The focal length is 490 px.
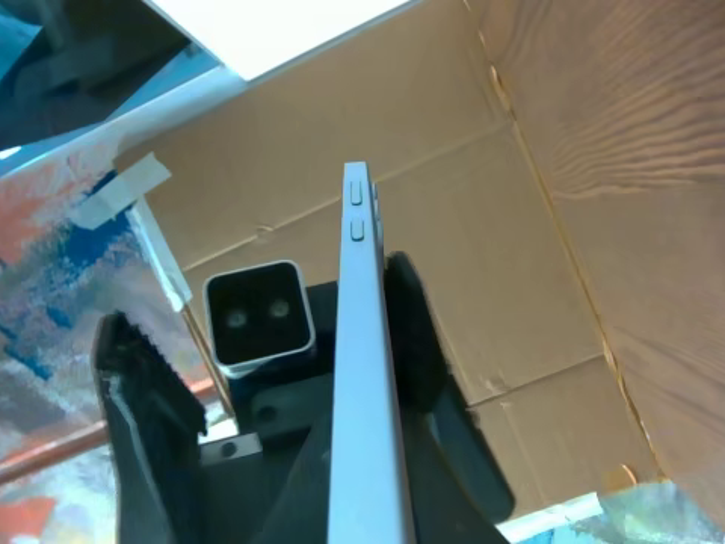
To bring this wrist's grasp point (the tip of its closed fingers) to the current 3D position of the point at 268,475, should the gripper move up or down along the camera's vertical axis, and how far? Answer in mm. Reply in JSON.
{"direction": "down", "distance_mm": 33}

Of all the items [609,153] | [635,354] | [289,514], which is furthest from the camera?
[635,354]

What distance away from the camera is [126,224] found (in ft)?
2.320

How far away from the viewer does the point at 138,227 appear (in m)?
0.709

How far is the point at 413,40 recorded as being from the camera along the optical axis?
2.251 feet

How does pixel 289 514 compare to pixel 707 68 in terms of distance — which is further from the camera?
pixel 707 68

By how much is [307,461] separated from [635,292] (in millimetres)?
578

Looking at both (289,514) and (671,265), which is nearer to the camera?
(289,514)

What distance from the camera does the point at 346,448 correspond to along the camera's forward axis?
66 mm

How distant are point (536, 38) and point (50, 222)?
2.267 feet

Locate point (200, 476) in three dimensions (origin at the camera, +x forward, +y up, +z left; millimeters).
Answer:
(164, -69, 55)

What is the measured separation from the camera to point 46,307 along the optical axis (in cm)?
73.0

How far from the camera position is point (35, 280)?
720 mm

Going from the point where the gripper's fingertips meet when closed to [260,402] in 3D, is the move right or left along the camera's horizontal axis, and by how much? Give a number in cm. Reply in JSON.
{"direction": "left", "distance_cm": 3.5}

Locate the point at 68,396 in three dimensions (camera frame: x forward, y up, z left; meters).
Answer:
(0.761, -0.197, 0.463)

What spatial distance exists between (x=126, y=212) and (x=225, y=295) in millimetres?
583

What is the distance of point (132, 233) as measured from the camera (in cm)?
71.0

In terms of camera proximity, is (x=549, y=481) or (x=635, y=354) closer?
(x=635, y=354)

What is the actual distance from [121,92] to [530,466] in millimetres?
823

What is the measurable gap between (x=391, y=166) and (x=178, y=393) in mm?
600

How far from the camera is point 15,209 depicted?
27.49 inches

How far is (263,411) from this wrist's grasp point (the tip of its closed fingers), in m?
0.088

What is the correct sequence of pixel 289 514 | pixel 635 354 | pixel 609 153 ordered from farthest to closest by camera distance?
1. pixel 635 354
2. pixel 609 153
3. pixel 289 514

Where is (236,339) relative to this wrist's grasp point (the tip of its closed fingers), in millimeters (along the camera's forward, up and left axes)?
(101, 7, 49)

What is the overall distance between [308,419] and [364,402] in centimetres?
10.2

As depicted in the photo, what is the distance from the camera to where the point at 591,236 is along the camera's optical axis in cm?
62.0

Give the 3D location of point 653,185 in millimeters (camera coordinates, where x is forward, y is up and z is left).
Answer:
(419, 74, -248)
